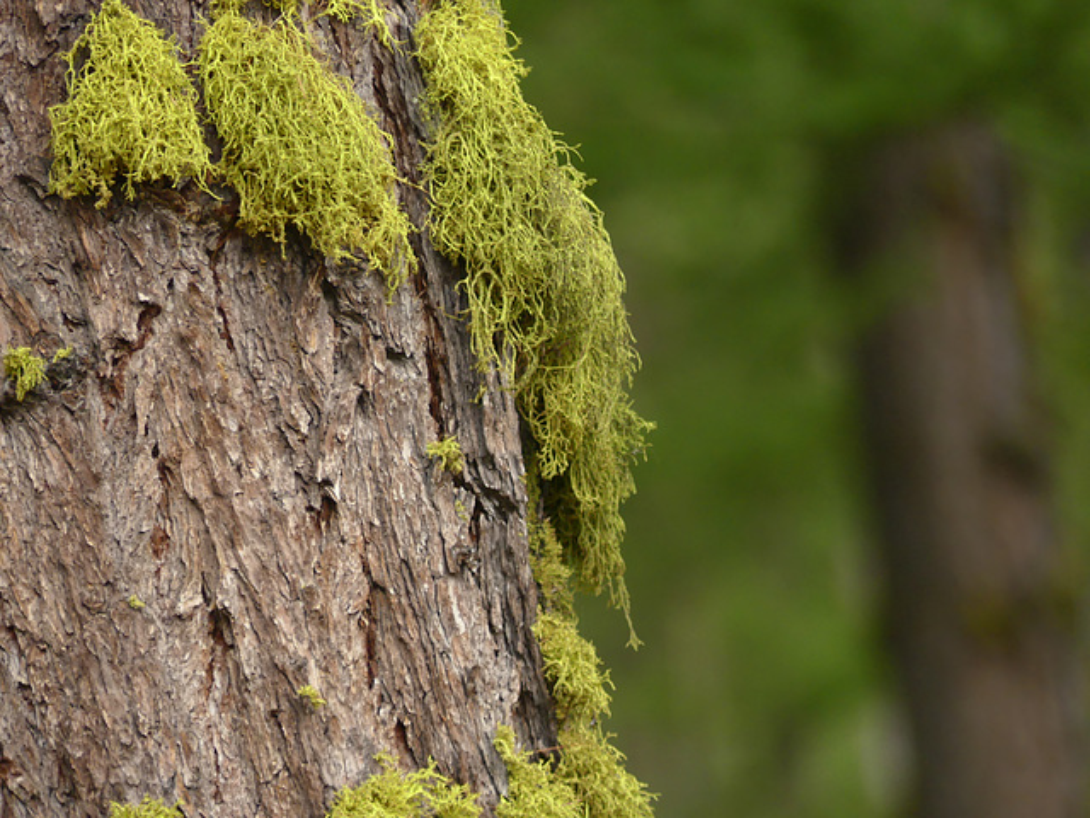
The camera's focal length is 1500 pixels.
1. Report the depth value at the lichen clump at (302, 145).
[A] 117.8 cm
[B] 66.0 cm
B
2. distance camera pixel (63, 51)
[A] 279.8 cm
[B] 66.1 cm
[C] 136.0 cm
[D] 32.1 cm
B
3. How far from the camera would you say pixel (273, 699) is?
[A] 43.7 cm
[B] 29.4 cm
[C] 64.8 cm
C
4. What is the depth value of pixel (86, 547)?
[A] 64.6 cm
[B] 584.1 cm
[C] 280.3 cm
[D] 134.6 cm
A
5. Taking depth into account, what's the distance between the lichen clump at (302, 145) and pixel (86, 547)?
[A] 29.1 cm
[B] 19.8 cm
B
